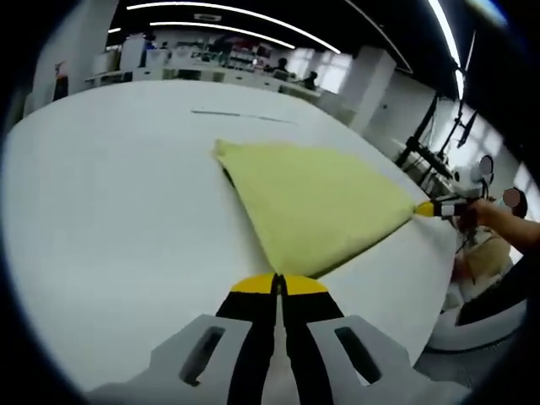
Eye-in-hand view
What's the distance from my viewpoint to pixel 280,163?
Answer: 0.269 m
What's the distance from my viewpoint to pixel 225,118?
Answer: 0.369 m
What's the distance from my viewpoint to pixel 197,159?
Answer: 0.222 m
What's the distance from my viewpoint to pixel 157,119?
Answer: 0.280 m
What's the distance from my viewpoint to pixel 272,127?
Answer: 0.407 m
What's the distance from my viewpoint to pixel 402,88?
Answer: 3.300 m
